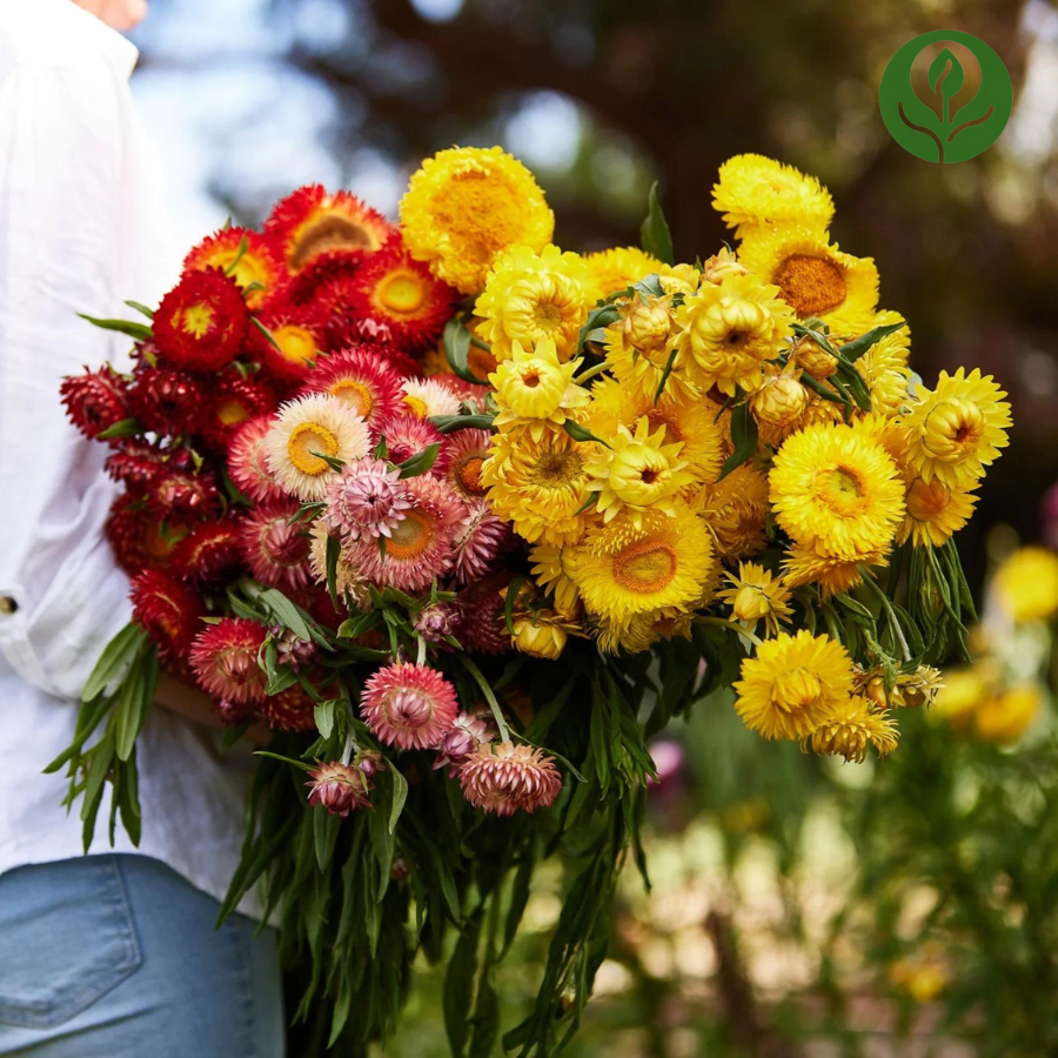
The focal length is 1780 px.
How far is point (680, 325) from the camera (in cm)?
61.1
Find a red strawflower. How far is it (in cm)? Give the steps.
Pixel: (323, 226)
Edge pixels: (265, 228), (388, 225)
Span in the image = sqrt((388 - 265)^2 + (228 - 225)^2) = 123 px
True span: about 5.5 cm
Distance from the camera = focal length * true span / span in the image = 1780 * 5.5 / 123 = 79.6 cm
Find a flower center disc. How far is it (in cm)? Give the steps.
Pixel: (810, 285)
Edge pixels: (776, 270), (844, 299)
Span in the image = sqrt((844 - 776)^2 + (299 - 270)^2) = 74 px
True span: about 2.7 cm
Distance from the camera = focal length * true span / span in the image = 1780 * 2.7 / 74 = 64.9 cm
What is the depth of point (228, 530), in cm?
70.1
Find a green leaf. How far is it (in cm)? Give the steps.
Pixel: (656, 230)
Edge pixels: (650, 186), (665, 263)
Span in the image = sqrt((665 - 650)^2 + (263 - 186)^2) = 78 px
True span: about 3.3 cm
Distance from the camera = focal length * true span / span in the image = 1780 * 3.3 / 78 = 75.3 cm
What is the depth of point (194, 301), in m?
0.711
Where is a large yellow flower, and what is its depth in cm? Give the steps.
Pixel: (471, 213)
Edge pixels: (403, 236), (541, 191)
Span in the image = sqrt((541 - 403)^2 + (236 - 191)^2) = 145 px
True span: about 5.9 cm
Distance from the camera = focal length * true span / span in the image = 1780 * 5.9 / 145 = 72.4 cm
